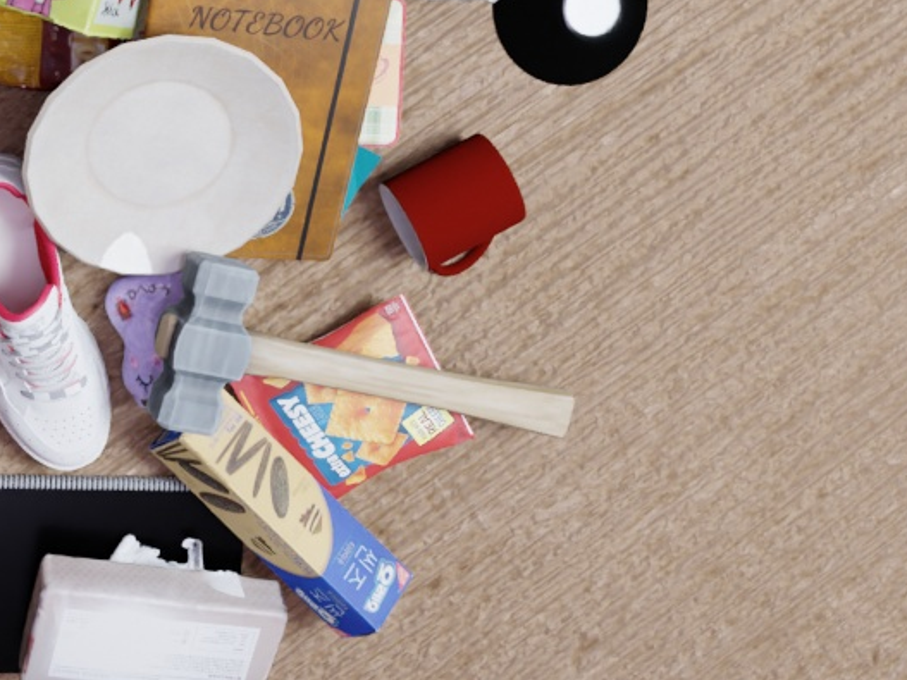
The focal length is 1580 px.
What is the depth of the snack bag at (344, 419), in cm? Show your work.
Edge pixels: (234, 395), (410, 306)
Actual span parallel to the image plane ~ 14.7 cm
Apparent span = sqrt((410 - 234)**2 + (395 - 306)**2) = 197 px
Depth = focal length * actual span / apparent span = 1580 * 14.7 / 197 = 117.9 cm
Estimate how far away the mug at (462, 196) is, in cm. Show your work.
Edge pixels: (399, 239), (514, 178)
Actual span parallel to the image plane ~ 9.6 cm
Apparent span = sqrt((514 - 399)**2 + (239 - 178)**2) = 130 px
Depth = focal length * actual span / apparent span = 1580 * 9.6 / 130 = 116.7 cm
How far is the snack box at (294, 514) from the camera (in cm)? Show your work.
Edge pixels: (174, 435), (374, 633)
Actual span parallel to the image plane ~ 20.5 cm
Apparent span = sqrt((374 - 174)**2 + (633 - 435)**2) = 281 px
Depth = focal length * actual span / apparent span = 1580 * 20.5 / 281 = 115.3 cm
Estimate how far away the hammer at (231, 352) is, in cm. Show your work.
Edge pixels: (149, 395), (572, 400)
Actual span parallel to the image plane ~ 30.2 cm
Apparent span = sqrt((572 - 149)**2 + (400 - 395)**2) = 423 px
Depth = focal length * actual span / apparent span = 1580 * 30.2 / 423 = 112.8 cm
